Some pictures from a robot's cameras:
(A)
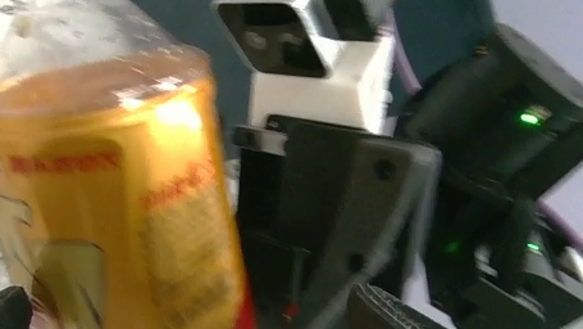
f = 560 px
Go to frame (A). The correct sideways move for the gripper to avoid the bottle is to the right.
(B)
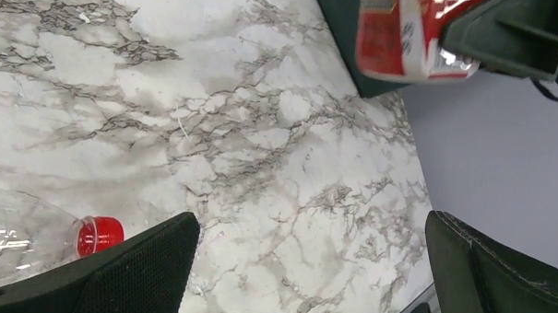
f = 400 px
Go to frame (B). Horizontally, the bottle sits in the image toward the left.
